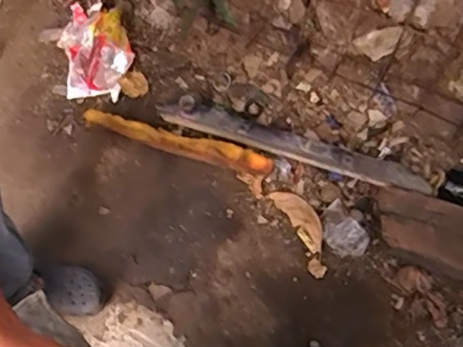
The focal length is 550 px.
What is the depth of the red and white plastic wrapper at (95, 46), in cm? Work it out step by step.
Edge pixels: (95, 3), (95, 97)
Real size: about 21.6 cm
Size in the image = 97 - 3 = 94 px
Distance from the camera = focal length * real size / size in the image = 550 * 21.6 / 94 = 126.4 cm
